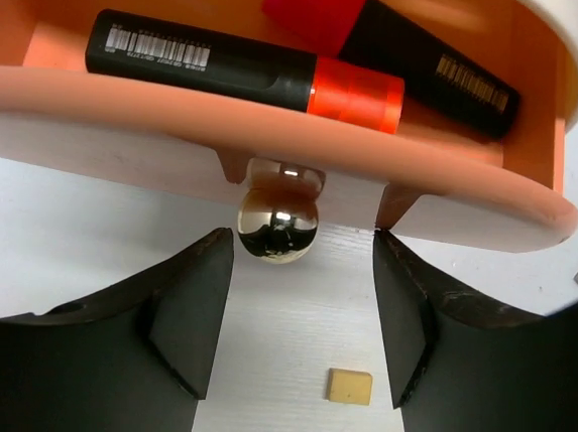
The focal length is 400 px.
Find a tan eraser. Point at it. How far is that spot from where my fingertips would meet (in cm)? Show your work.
Where the fingertips would meet: at (300, 238), depth ~ 14.9 cm
Tan eraser: at (348, 386), depth ~ 30.2 cm
Forward = object depth - fingertip depth = 30.2 - 14.9 = 15.3 cm
Right of the fingertips ~ 3.1 cm
Down from the fingertips ~ 13.1 cm
Distance = sqrt(forward**2 + right**2 + down**2) = sqrt(15.3**2 + 3.1**2 + 13.1**2) = 20.4 cm
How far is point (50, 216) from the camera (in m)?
0.288
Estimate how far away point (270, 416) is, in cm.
29.9
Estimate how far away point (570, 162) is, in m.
0.387
